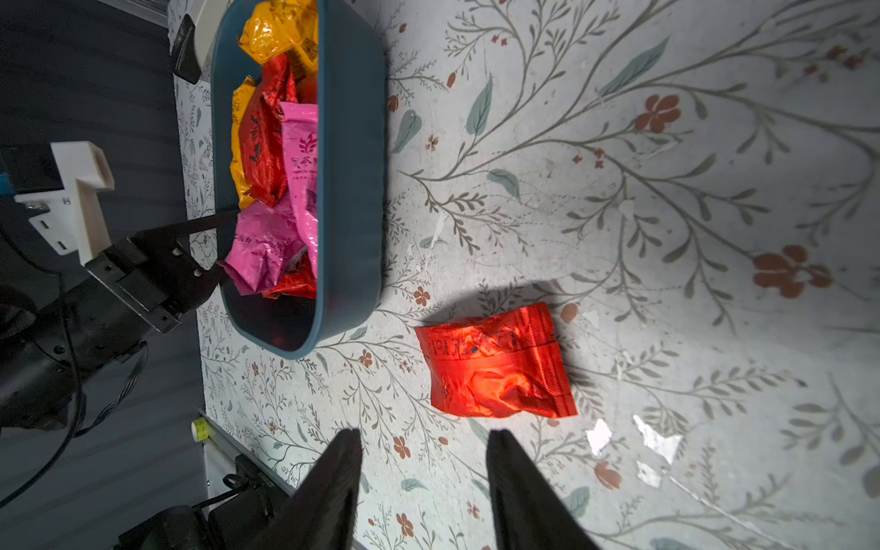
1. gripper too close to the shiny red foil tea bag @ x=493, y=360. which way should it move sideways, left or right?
Left
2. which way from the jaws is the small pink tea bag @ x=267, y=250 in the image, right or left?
Left
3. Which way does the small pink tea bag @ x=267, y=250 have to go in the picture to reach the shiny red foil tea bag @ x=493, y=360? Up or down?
Down
